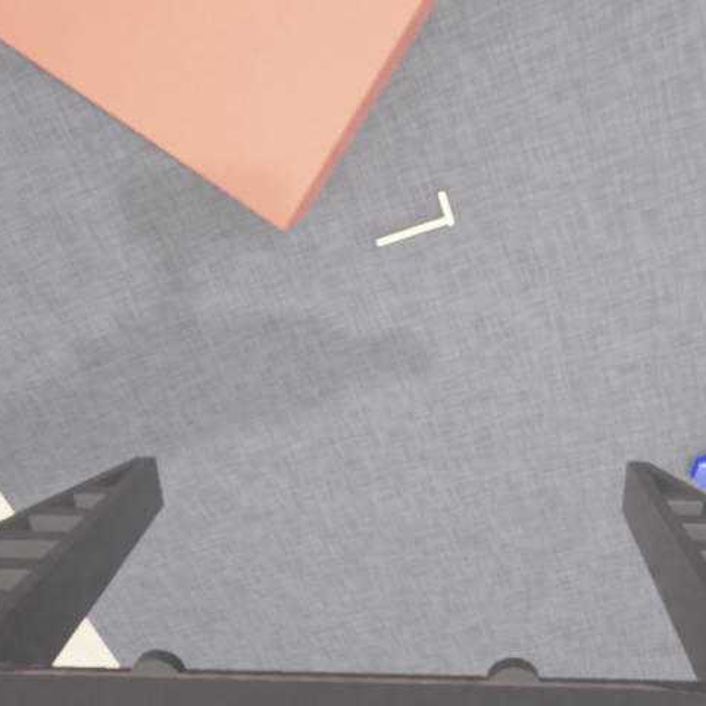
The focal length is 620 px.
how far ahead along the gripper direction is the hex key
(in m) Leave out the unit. 0.164
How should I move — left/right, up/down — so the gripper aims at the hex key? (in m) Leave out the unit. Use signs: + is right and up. [+0.003, +0.027]
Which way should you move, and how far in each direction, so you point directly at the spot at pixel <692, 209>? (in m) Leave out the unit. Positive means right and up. [+0.116, +0.034]
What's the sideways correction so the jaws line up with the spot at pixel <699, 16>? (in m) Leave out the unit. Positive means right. +0.107
